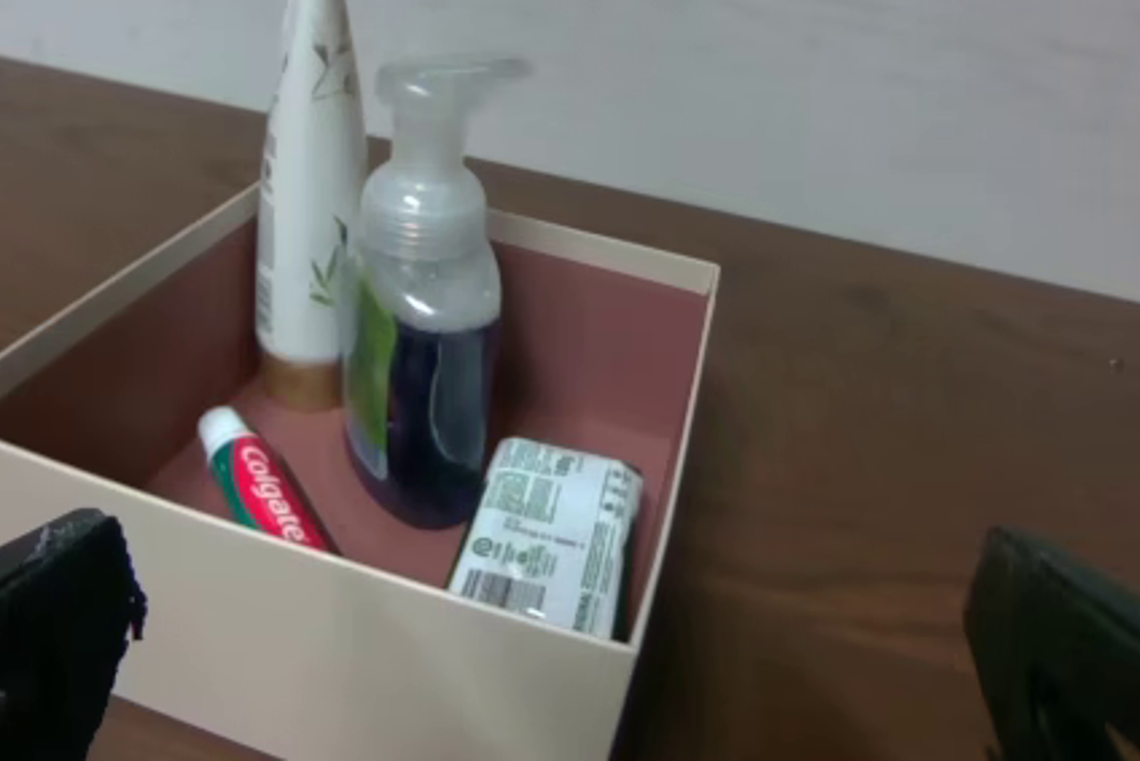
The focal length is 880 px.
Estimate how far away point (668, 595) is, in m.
0.31
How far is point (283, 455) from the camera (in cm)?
34.3
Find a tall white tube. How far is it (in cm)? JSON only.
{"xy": [305, 143], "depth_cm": 30.1}
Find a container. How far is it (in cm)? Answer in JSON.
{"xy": [305, 627], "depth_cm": 19.8}
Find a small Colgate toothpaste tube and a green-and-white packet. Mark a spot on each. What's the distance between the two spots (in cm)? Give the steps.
Small Colgate toothpaste tube: pixel (267, 498), depth: about 28.9 cm
Green-and-white packet: pixel (547, 523), depth: about 28.8 cm
Difference across the image: about 9.3 cm
Depth difference = 28.9 - 28.8 = 0.1 cm
Distance = sqrt(difference across the image^2 + depth difference^2) = sqrt(9.3^2 + 0.1^2) = 9.3 cm
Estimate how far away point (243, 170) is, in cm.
56.4
